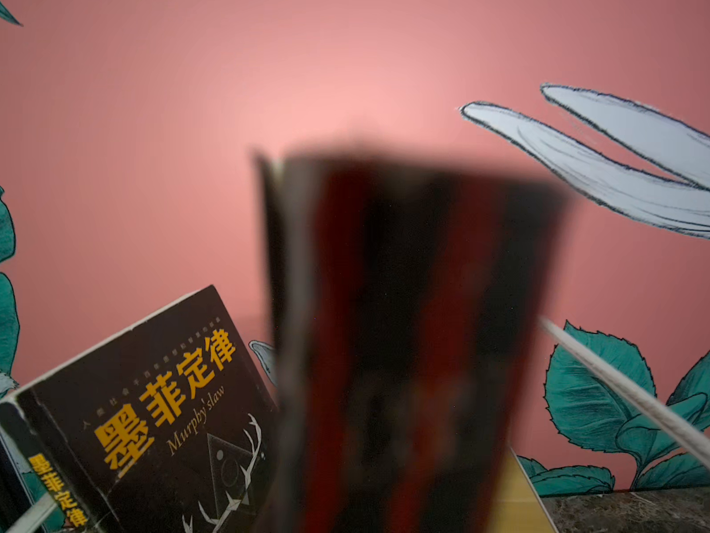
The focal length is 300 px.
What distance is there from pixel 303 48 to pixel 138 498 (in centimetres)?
42.5

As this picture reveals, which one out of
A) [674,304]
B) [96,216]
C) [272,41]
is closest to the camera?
[272,41]

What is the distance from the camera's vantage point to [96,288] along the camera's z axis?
0.408 metres

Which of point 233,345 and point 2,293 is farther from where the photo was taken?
point 2,293

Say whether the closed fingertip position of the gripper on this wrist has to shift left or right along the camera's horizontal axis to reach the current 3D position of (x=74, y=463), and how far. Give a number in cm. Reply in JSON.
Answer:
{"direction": "left", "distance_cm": 11.9}

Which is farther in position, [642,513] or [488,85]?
[642,513]

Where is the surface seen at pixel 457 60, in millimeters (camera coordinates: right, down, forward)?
(121, -230, 377)

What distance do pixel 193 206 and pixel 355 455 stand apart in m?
0.349

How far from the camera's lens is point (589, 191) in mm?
412

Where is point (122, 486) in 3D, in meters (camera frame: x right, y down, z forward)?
(-0.116, 0.103, 0.136)

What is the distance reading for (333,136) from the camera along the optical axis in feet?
1.269

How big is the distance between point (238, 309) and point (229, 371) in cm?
20.1

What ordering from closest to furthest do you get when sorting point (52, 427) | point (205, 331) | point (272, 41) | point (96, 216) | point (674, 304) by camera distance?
point (52, 427)
point (205, 331)
point (272, 41)
point (96, 216)
point (674, 304)

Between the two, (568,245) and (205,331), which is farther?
(568,245)

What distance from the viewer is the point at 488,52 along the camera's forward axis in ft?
1.235

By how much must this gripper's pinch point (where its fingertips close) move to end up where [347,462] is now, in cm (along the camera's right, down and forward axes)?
(0.7, -0.8, -1.9)

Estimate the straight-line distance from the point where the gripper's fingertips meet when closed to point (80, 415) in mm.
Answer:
129

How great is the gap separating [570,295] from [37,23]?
2.488 feet

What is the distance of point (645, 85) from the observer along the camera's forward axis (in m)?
0.387

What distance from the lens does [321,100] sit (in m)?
0.378

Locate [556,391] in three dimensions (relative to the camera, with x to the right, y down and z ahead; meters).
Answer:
(0.298, 0.175, 0.468)

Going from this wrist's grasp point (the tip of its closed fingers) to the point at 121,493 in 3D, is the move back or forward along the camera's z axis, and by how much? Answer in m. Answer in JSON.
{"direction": "forward", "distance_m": 0.043}

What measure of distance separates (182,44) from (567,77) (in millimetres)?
464

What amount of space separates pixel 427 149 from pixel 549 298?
0.841 feet

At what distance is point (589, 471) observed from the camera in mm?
495

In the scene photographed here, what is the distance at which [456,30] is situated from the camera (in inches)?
14.57

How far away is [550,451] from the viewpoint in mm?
487
